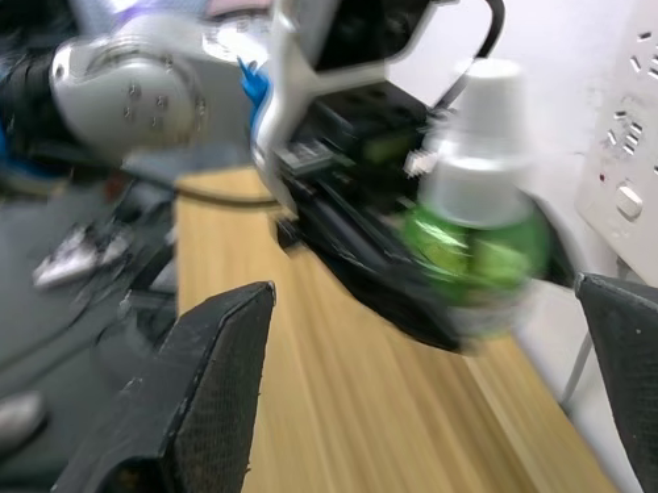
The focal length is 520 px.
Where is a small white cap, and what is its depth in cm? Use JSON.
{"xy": [470, 189], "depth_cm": 13.8}
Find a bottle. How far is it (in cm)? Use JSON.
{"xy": [477, 233], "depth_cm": 14.3}
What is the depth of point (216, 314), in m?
0.080
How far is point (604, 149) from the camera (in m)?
0.308
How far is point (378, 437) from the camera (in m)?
0.391
